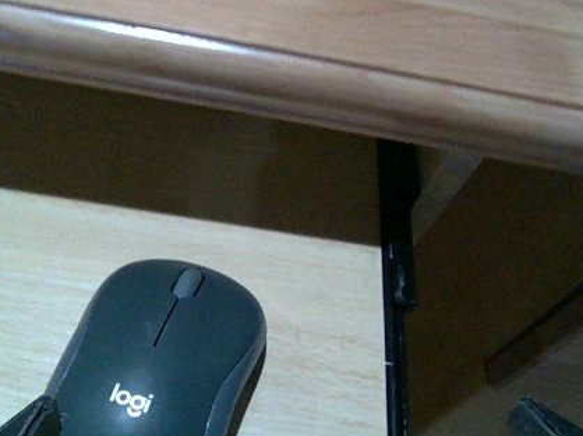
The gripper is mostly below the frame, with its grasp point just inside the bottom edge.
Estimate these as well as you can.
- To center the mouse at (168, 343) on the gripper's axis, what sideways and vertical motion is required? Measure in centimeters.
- left by 2.8 cm / down by 2.8 cm
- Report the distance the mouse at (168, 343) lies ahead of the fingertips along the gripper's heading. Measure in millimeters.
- 64 mm
